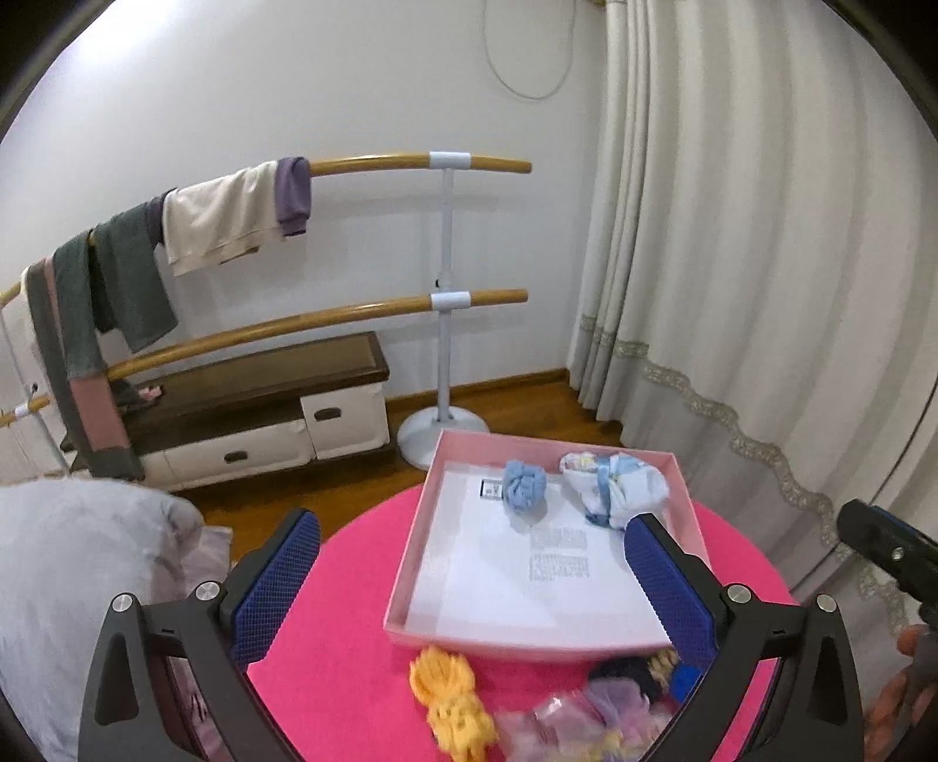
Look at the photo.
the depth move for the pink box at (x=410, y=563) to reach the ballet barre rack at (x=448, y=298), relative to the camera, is farther
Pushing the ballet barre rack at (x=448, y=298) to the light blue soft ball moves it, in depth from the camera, closer
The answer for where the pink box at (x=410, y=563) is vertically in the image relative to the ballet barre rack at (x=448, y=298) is down.
